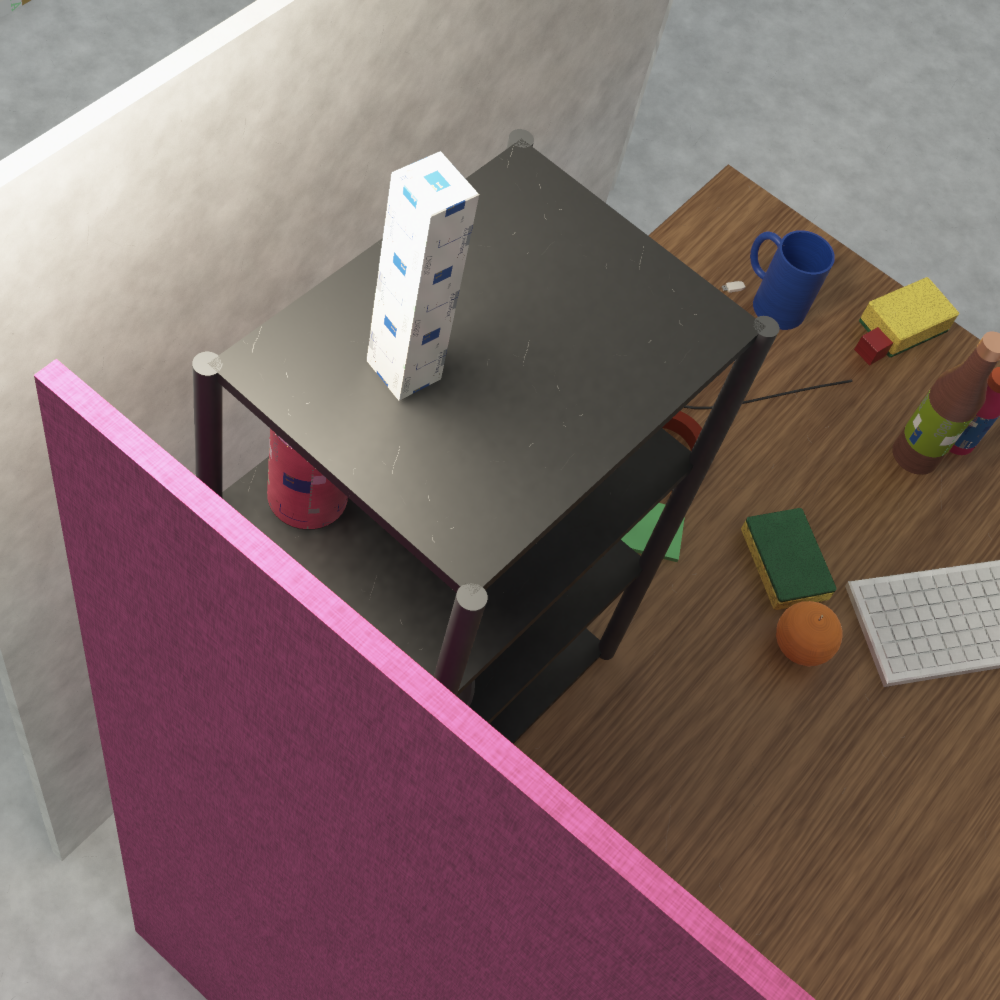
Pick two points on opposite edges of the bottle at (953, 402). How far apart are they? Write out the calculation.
Physical size ≈ 5.9 cm
Edge pixels: (932, 387), (973, 417)
Size in the image = √((973 - 932)² + (417 - 387)²) = 51 px
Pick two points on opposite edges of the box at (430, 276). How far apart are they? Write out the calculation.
Physical size ≈ 5.5 cm
Edge pixels: (379, 270), (460, 281)
Size in the image = √((460 - 379)² + (281 - 270)²) = 82 px
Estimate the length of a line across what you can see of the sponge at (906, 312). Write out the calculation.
Physical size ≈ 7.6 cm
Edge pixels: (896, 290), (920, 343)
Size in the image = √((920 - 896)² + (343 - 290)²) = 58 px
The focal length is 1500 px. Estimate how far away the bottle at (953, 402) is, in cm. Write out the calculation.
Distance = focal length × physical size / size in the image = 1500 × 5.9 / 51 = 173.5 cm
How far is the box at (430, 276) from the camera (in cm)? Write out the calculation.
Distance = focal length × physical size / size in the image = 1500 × 5.5 / 82 = 100.6 cm
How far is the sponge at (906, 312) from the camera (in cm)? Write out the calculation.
Distance = focal length × physical size / size in the image = 1500 × 7.6 / 58 = 196.6 cm
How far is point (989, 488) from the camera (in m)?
1.861
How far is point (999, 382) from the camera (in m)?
1.774
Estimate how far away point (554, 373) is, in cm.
111.1
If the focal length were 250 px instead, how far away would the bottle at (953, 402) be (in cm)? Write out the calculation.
Distance = focal length × physical size / size in the image = 250 × 5.9 / 51 = 28.9 cm
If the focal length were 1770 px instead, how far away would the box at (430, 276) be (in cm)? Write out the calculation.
Distance = focal length × physical size / size in the image = 1770 × 5.5 / 82 = 118.7 cm
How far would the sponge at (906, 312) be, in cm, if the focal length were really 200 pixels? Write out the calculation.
Distance = focal length × physical size / size in the image = 200 × 7.6 / 58 = 26.2 cm
